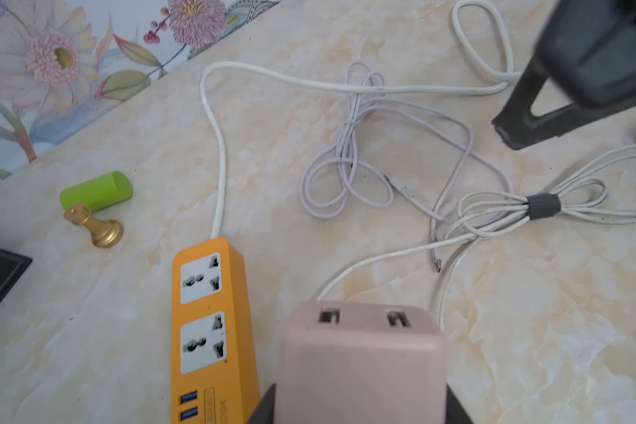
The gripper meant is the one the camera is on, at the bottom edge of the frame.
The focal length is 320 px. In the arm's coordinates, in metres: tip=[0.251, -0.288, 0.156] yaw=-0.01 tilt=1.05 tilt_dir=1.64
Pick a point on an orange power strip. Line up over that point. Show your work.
Orange power strip: pixel (210, 336)
Where the gripper would land: (359, 400)
Error right in the picture ≈ -0.123 m
Error up in the picture ≈ 0.049 m
Picture right, in the arm's axes = (cos(yaw), sin(yaw)) = (cos(-0.01), sin(-0.01)) = (1.000, -0.010)
Picture up, in the arm's axes = (-sin(yaw), cos(yaw)) = (0.010, 1.000)
Move = error right × picture right + error up × picture up = -0.123 × (1.000, -0.010) + 0.049 × (0.010, 1.000) = (-0.123, 0.050) m
Goal = tip + move = (0.251, -0.288) + (-0.123, 0.050) = (0.128, -0.238) m
Distance to move = √((-0.123)² + 0.050²) = 0.133 m
Already lined up (within 0.02 m)? 0.133 ≥ 0.02, so no
